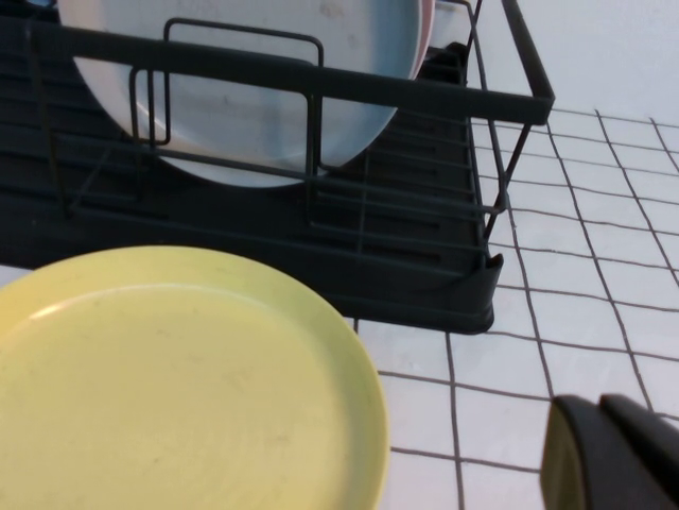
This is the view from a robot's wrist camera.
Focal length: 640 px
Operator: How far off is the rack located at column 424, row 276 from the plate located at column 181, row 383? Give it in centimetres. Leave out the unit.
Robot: 13.9
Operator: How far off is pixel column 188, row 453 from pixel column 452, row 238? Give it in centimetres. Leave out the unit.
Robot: 19.4
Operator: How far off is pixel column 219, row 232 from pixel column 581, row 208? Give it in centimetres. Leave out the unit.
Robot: 25.7
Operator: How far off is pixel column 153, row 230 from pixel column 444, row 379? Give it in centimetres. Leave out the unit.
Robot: 17.2
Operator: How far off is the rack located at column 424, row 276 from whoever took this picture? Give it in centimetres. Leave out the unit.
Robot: 34.5
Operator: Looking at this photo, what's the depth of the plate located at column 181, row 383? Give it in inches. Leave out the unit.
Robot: 11.3
